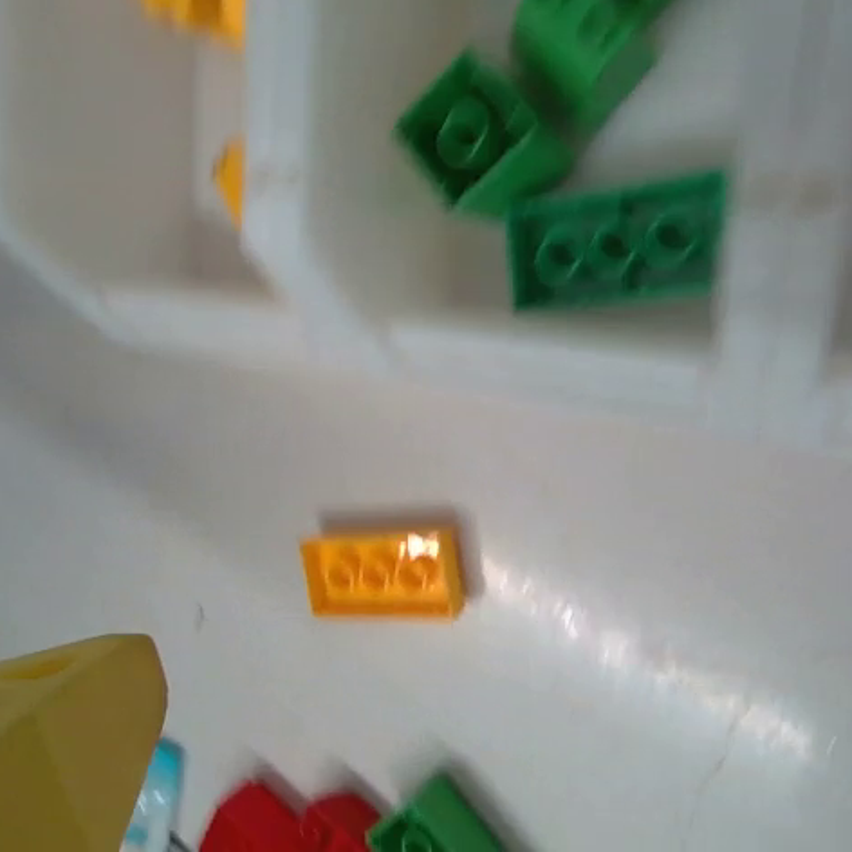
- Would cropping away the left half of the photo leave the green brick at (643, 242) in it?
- Yes.
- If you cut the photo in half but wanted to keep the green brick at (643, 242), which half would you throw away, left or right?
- Left.
